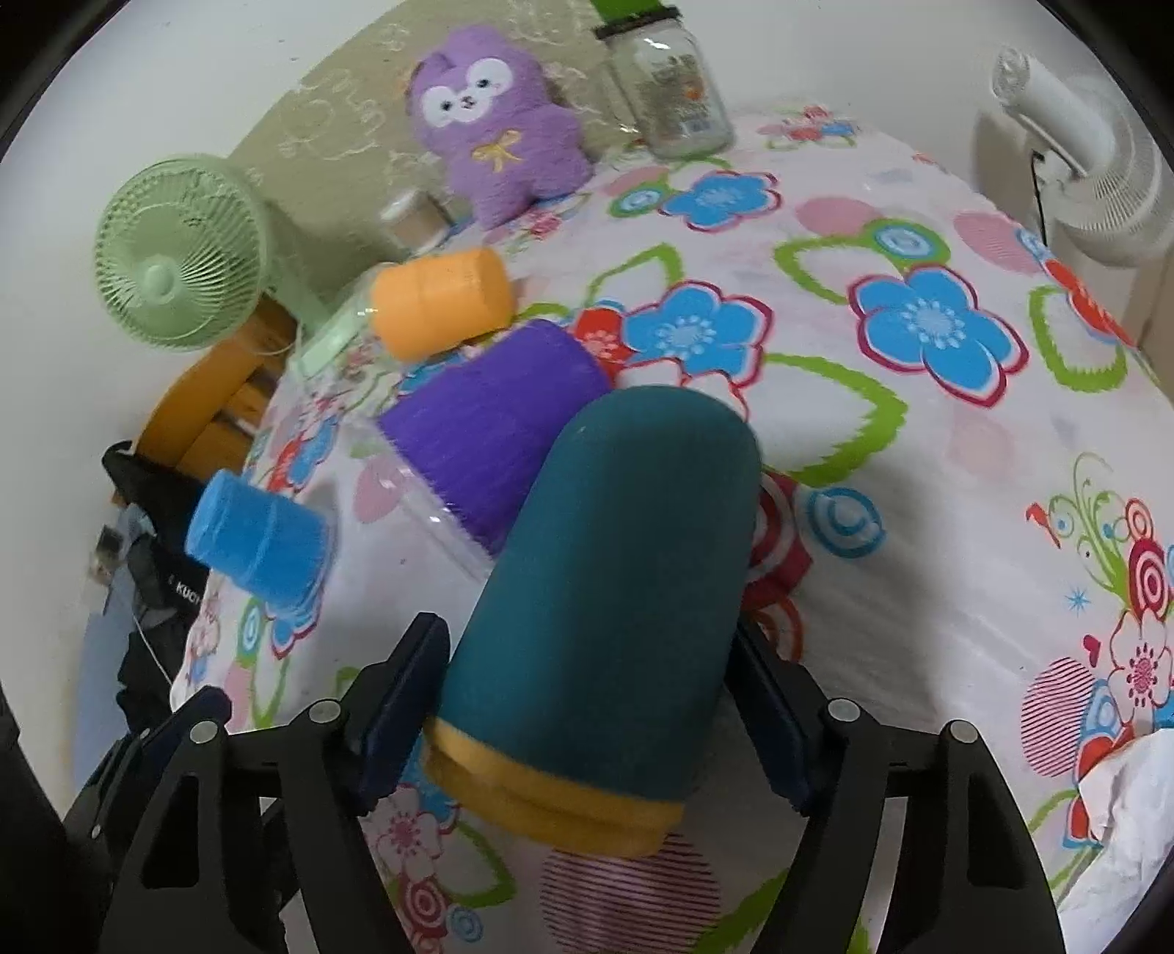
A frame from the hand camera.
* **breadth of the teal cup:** 5.5 centimetres.
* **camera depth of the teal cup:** 8.4 centimetres.
